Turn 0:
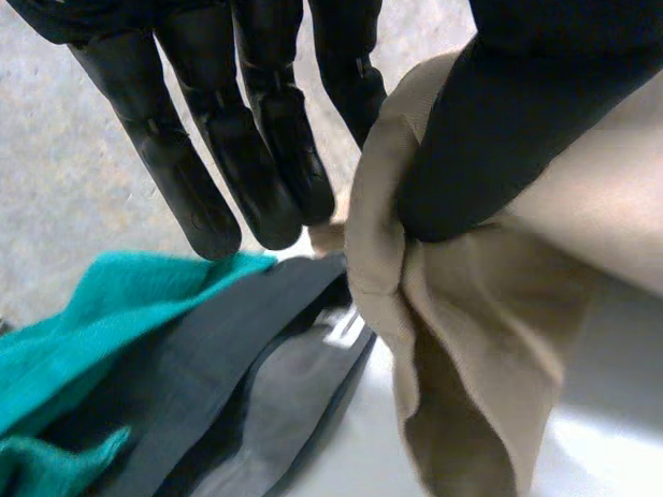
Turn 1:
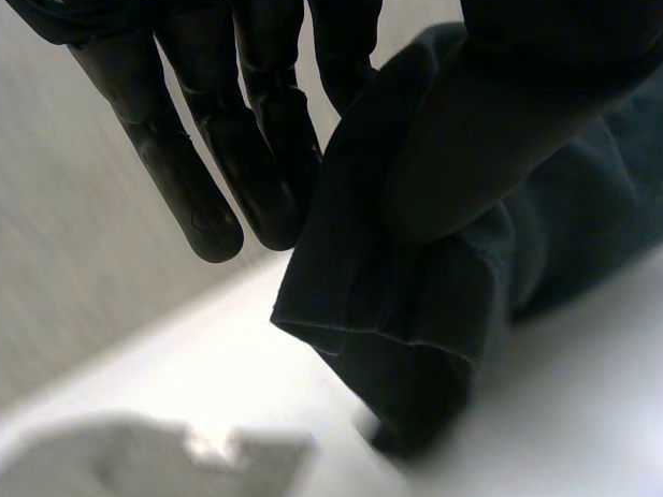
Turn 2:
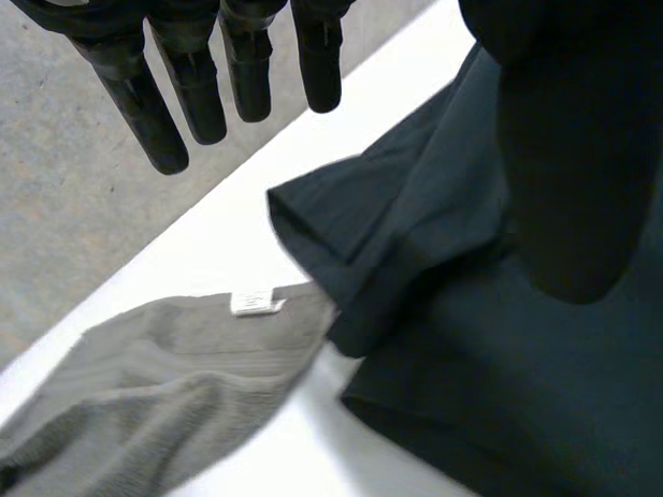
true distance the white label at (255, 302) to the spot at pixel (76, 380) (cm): 23
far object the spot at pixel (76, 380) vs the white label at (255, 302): spot at pixel (76, 380)
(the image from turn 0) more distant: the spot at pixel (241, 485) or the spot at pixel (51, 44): spot at pixel (51, 44)
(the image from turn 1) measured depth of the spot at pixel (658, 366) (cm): 24
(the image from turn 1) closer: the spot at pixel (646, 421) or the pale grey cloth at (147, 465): spot at pixel (646, 421)
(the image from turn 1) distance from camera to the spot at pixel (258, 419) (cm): 35
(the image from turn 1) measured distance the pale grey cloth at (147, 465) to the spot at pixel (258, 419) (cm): 10
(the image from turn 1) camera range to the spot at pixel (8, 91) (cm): 56
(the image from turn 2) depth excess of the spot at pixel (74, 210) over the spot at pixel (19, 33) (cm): 9
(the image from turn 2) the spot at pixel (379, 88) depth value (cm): 61
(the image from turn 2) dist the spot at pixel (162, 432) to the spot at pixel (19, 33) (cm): 56
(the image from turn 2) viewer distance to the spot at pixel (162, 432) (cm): 27
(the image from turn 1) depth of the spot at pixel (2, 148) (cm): 56
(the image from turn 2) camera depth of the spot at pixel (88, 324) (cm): 57
